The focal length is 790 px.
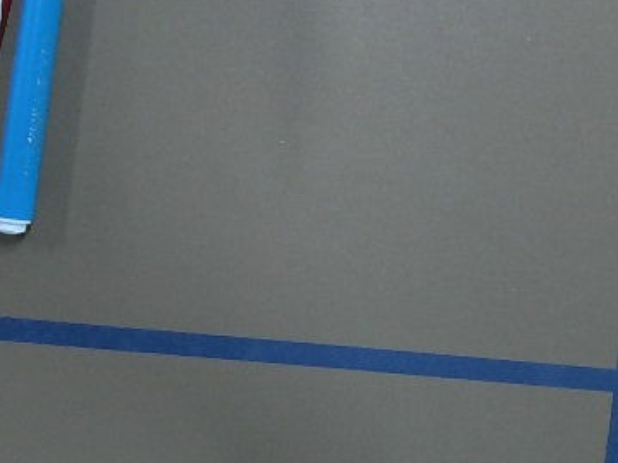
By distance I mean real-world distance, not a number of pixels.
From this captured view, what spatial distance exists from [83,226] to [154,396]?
0.077 meters

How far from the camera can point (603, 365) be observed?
0.348 meters

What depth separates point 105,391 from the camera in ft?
1.085

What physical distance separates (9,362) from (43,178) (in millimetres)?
78

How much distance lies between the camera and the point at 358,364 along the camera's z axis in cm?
33.9

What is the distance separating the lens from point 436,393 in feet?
1.123

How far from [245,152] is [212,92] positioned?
28 mm

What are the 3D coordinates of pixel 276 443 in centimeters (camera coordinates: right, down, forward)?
(-1.4, 9.0, 33.7)

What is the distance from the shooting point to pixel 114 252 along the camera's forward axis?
1.080ft

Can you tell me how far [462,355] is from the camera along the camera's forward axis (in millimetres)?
343

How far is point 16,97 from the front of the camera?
0.313 m

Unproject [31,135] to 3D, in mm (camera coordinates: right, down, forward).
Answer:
(-111, -39, 315)

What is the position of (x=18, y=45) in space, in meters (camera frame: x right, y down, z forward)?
(-0.116, -0.074, 0.314)

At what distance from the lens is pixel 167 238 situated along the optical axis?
0.331 meters

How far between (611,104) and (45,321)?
257 mm

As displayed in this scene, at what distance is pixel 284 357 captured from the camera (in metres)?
0.336

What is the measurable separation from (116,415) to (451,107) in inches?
7.56

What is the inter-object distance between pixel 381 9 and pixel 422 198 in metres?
0.082
